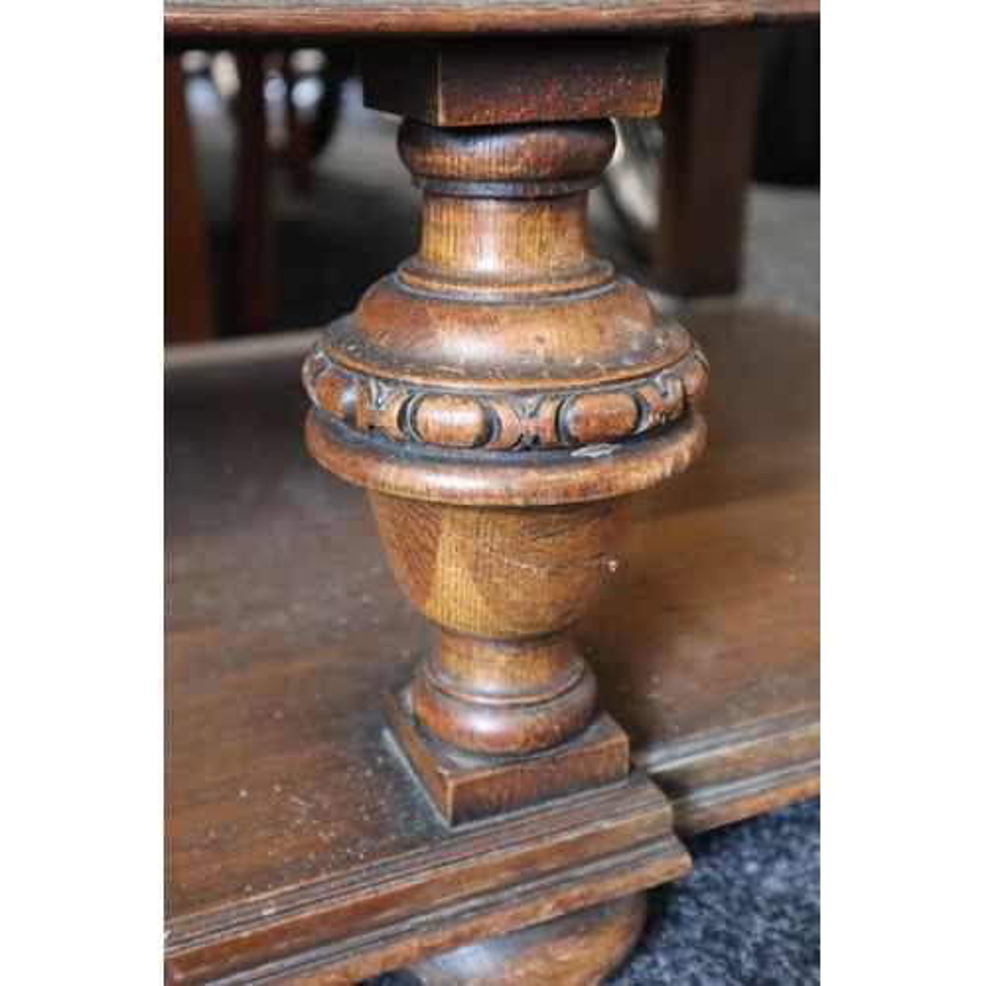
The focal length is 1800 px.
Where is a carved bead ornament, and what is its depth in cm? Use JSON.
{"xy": [505, 409], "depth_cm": 51.8}
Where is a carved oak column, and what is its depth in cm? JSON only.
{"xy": [509, 413], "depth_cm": 51.8}
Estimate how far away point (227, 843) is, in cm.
59.7
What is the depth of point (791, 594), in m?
0.770
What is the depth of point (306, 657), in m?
0.715
